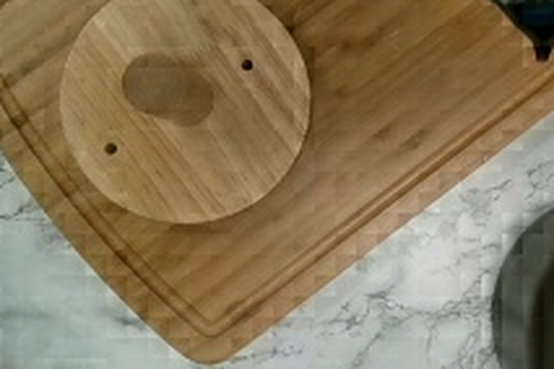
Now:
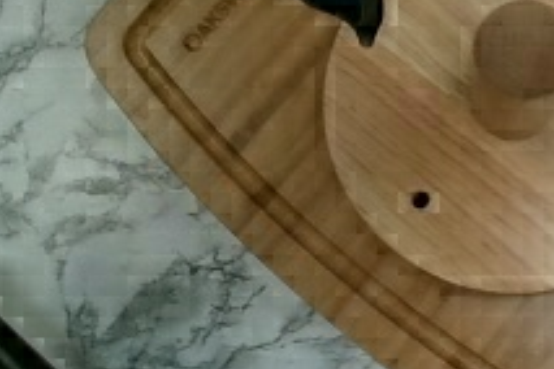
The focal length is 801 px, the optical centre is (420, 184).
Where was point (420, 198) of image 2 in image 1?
[110, 148]
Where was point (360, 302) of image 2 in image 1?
[68, 204]
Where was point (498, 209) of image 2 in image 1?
[159, 165]
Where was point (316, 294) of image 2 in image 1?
[41, 193]
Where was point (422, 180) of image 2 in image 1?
[115, 136]
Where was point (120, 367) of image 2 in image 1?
out of view
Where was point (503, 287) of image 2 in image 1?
[150, 214]
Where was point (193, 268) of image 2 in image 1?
out of view
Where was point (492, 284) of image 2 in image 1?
[144, 211]
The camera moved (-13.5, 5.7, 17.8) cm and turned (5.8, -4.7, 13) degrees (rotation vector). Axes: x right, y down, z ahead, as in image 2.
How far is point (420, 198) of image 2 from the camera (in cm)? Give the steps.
Same point in image 1: (110, 148)
Lens distortion: small
Without the rotation = (110, 148) rotated by (-5.8, 4.7, -13) degrees = (191, 290)
Disparity in x = 191 - 420 = -229 px
Pixels from centre = 191 - 420 = -229 px
Depth = (focal length * move right - pixels from centre * move ahead) / disparity = (801 * (-13.5) - (-229) * 17.8) / (-229) = (-10813.5 - (-4076.2)) / (-229) = -6737.3 / (-229) = 29.4 cm
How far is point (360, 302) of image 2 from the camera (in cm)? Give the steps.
Same point in image 1: (68, 204)
Lens distortion: small
Without the rotation = (68, 204) rotated by (-5.8, 4.7, -13) degrees = (162, 353)
Disparity in x = 162 - 360 = -198 px
Pixels from centre = 162 - 420 = -258 px
Depth = (focal length * move right - pixels from centre * move ahead) / disparity = (801 * (-13.5) - (-258) * 17.8) / (-198) = (-10813.5 - (-4592.4)) / (-198) = -6221.1 / (-198) = 31.4 cm
